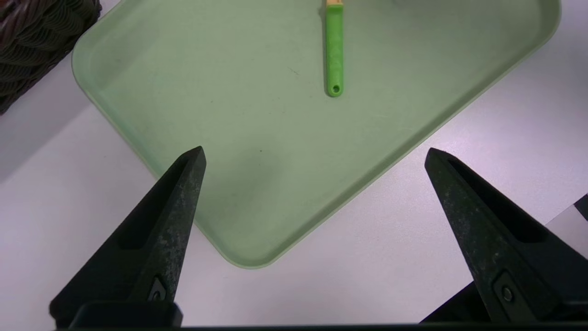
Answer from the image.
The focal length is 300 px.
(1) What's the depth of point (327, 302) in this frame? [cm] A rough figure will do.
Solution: Approximately 29 cm.
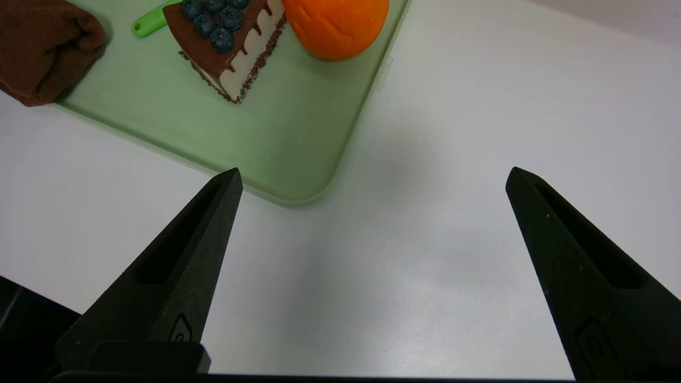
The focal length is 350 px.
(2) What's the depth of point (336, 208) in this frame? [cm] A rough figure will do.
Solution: Approximately 27 cm.
